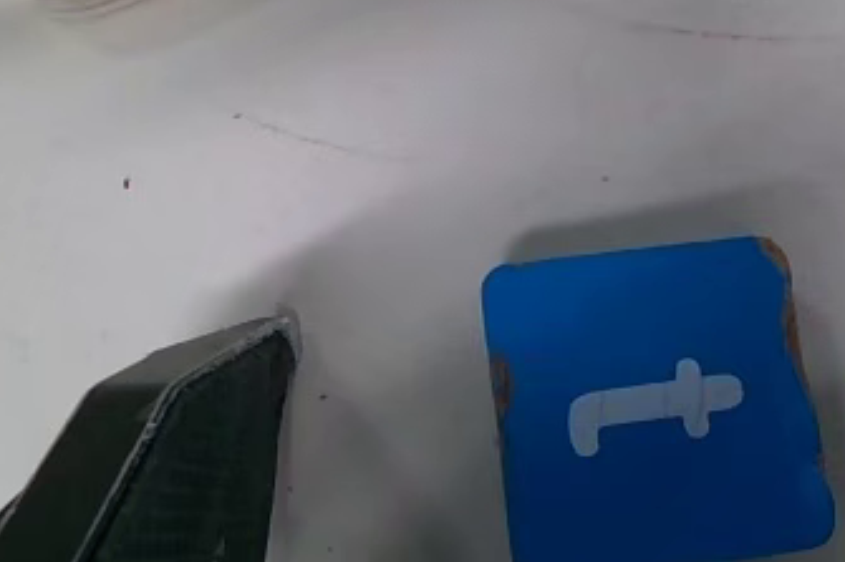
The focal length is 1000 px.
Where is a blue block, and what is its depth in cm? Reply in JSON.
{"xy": [657, 419], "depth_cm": 9.3}
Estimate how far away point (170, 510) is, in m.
0.071
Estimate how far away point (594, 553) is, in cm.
9.0
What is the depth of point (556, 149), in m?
0.113
